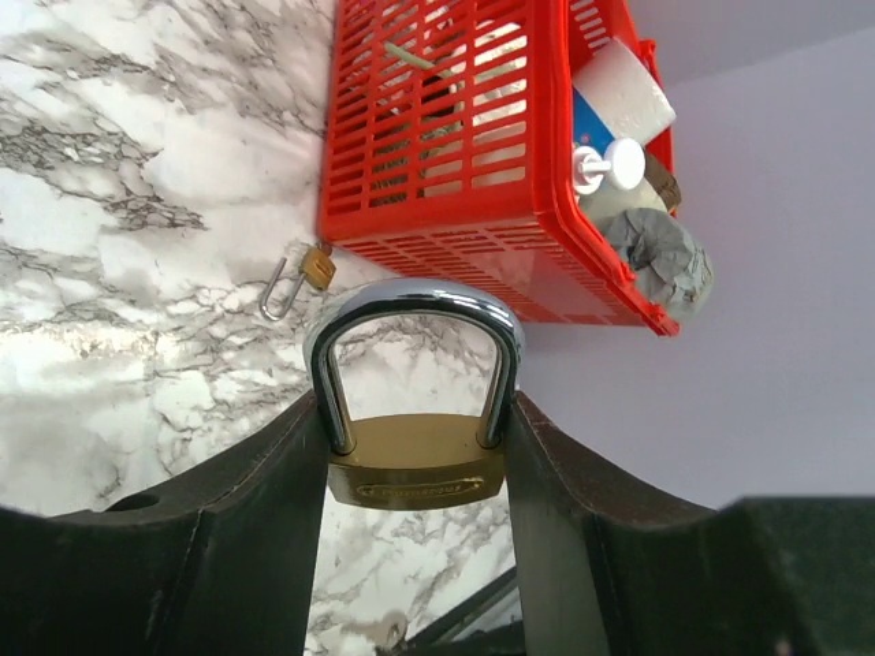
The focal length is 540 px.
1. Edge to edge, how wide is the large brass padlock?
About 1.9 in
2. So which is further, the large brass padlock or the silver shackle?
The large brass padlock
